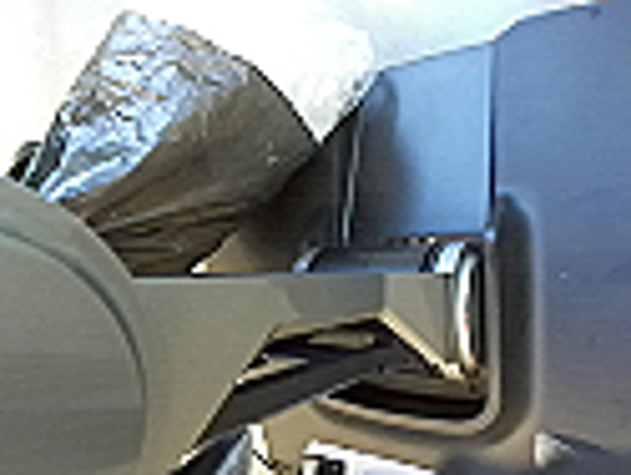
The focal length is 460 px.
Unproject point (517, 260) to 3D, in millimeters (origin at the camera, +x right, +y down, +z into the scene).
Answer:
(187, 21, 415)

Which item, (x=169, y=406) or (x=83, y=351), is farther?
(x=169, y=406)

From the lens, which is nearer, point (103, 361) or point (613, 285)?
point (103, 361)

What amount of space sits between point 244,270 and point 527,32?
1.421ft

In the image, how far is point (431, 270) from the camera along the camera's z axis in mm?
382

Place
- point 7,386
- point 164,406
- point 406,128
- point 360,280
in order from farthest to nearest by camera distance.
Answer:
1. point 406,128
2. point 360,280
3. point 164,406
4. point 7,386

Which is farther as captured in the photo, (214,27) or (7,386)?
(214,27)

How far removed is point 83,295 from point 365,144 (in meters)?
0.482

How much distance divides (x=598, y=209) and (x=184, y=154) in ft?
1.214

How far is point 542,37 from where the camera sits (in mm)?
438

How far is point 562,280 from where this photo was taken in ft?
1.297

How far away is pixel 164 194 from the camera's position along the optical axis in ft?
1.378

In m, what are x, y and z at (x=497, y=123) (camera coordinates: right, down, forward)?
(0.182, -0.114, 0.451)

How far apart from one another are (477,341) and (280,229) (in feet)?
1.002

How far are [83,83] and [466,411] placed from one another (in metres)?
0.464

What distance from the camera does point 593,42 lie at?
1.355ft

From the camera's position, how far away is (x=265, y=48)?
0.439m

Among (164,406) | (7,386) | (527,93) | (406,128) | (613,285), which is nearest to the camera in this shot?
(7,386)

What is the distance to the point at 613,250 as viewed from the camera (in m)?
0.381

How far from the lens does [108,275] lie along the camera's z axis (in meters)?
0.150

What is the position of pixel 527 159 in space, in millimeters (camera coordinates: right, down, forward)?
(202, -75, 428)

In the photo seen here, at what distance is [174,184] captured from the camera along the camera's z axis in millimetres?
421

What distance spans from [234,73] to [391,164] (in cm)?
22.4
